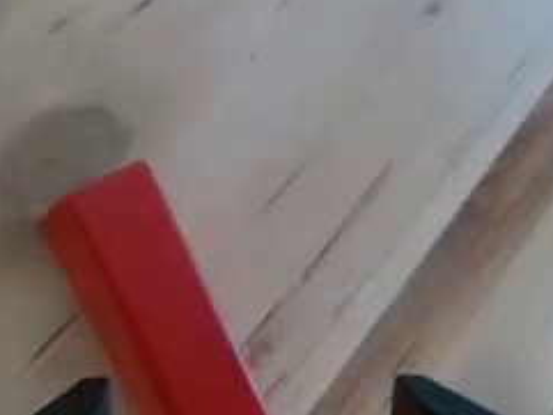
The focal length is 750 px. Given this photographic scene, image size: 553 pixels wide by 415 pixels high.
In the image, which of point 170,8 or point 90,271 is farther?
point 170,8

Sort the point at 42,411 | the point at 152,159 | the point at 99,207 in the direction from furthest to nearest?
the point at 152,159 → the point at 99,207 → the point at 42,411

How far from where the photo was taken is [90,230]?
10.9cm

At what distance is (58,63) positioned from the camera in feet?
0.434

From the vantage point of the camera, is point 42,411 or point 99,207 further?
point 99,207

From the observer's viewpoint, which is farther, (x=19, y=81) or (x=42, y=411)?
(x=19, y=81)

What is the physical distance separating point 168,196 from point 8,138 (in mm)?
30

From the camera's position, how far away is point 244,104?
0.145 m

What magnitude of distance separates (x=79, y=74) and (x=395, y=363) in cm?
8.3

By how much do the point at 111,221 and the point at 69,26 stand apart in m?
0.044

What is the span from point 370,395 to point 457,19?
81 millimetres

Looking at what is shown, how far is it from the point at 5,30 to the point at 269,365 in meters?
0.077

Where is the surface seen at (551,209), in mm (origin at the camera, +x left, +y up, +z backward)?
(-59, -1, -170)

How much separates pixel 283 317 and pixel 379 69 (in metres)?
0.055

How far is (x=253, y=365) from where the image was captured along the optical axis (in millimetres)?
139

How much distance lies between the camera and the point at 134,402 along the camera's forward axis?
0.125 metres

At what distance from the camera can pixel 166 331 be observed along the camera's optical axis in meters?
0.112

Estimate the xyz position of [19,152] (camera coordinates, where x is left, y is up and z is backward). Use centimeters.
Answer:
(4.5, 1.0, -12.7)

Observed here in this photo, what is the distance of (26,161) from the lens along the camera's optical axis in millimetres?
128

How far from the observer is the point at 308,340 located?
14.4cm

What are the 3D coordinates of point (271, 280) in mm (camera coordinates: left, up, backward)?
(1, -14, -143)

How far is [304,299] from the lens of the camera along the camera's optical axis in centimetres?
14.5

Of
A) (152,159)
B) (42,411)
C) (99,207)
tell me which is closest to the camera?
(42,411)
